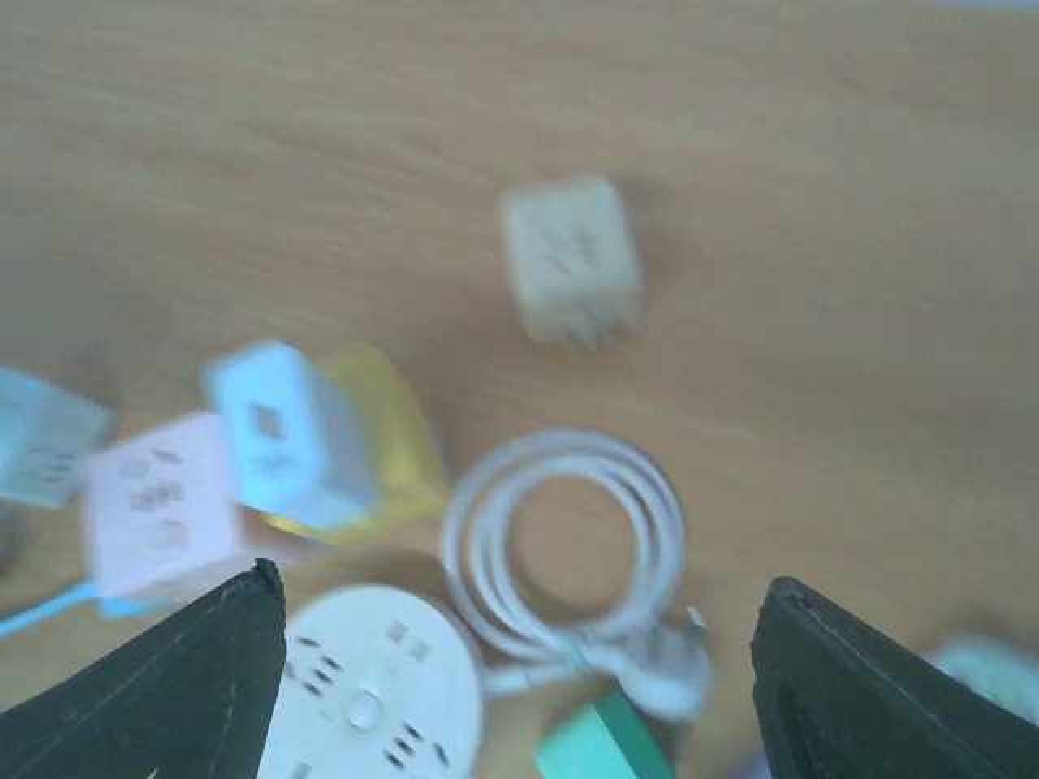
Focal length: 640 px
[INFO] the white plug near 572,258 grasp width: 2.3 in.
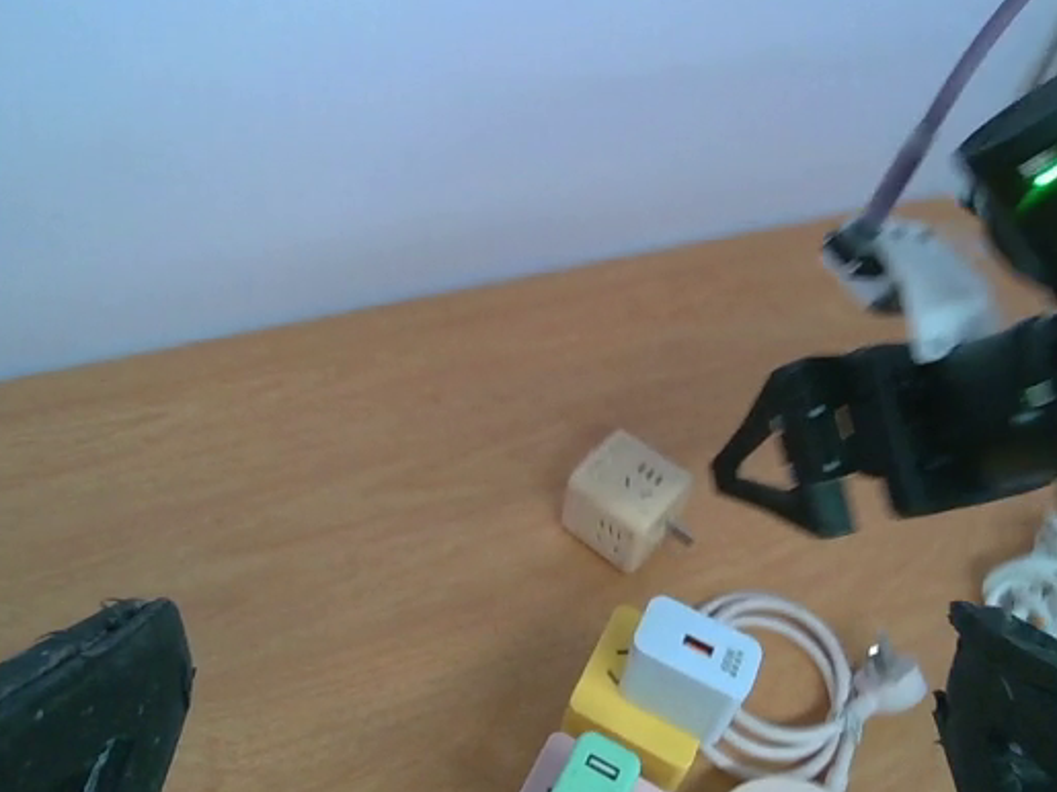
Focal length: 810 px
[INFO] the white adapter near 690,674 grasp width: 1.9 in.
